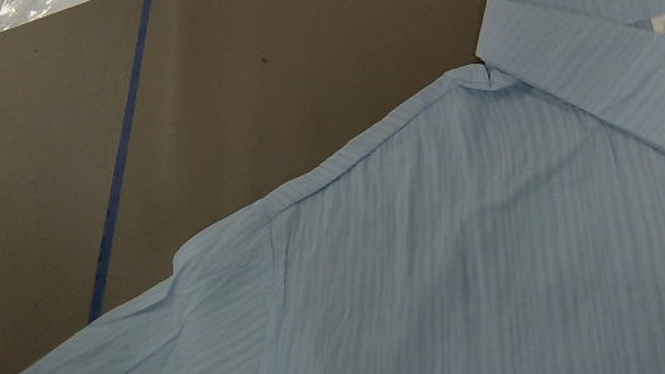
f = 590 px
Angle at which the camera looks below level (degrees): 59
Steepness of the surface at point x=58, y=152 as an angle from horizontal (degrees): 1
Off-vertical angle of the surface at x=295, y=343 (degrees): 88
